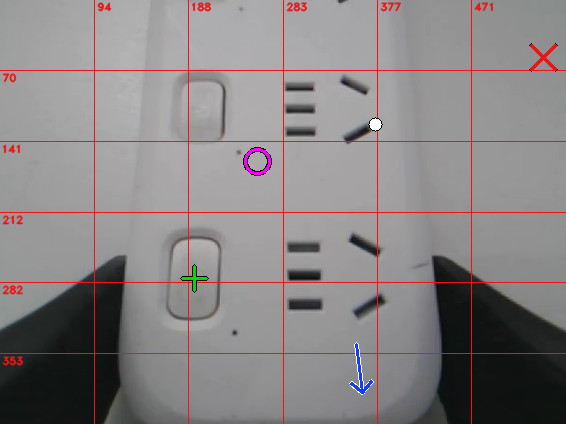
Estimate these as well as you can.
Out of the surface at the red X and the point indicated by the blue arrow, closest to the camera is the point indicated by the blue arrow.
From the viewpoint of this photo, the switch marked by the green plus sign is 11 centimeters away.
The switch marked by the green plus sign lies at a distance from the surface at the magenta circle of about 3 centimeters.
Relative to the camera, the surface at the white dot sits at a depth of 12 centimeters.
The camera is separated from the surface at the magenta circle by 12 centimeters.
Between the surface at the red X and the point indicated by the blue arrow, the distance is 13 centimeters.
